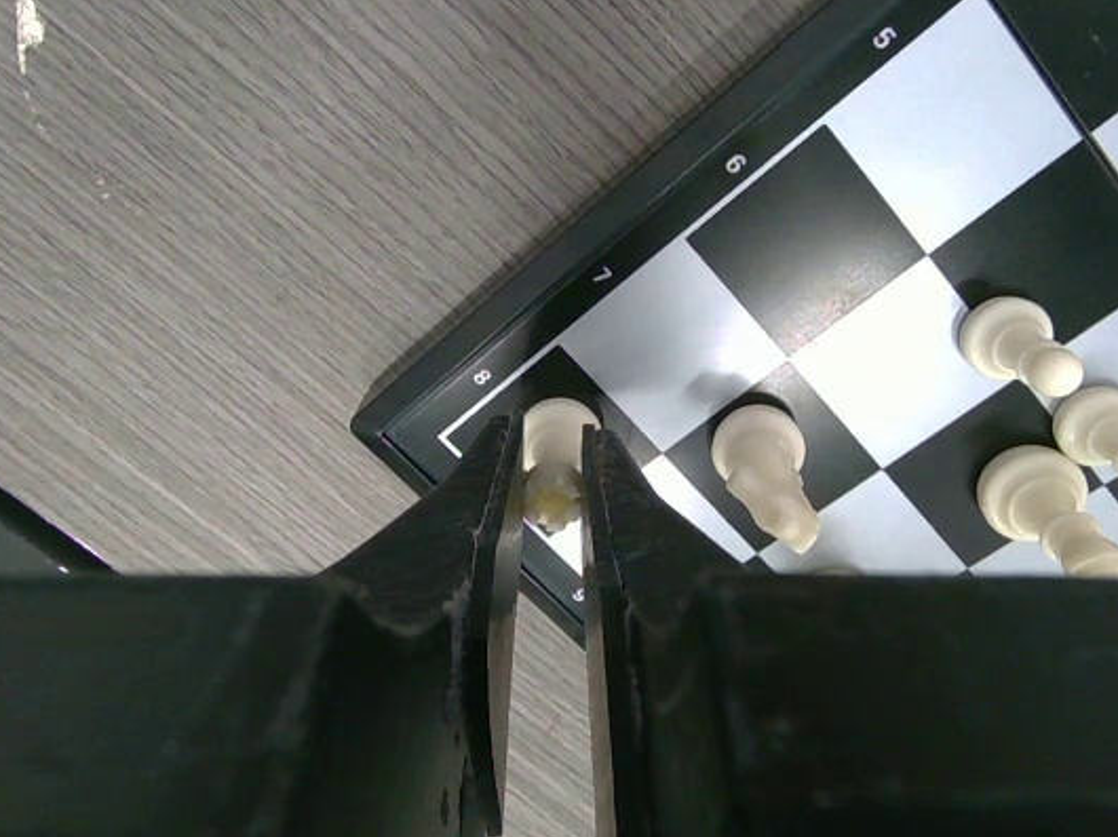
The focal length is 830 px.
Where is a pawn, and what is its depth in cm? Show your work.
Position in the image: (1007, 342)
Endpoints: (962, 324), (1079, 361)
Span in the image = sqrt((1079 - 962)^2 + (361 - 324)^2) = 123 px
True span ≈ 2.2 cm
Distance from the camera = focal length * true span / span in the image = 830 * 2.2 / 123 = 14.8 cm
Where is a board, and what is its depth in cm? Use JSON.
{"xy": [996, 121], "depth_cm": 14.1}
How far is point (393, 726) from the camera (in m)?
0.053
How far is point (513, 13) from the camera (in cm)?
15.5
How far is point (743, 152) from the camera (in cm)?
14.5
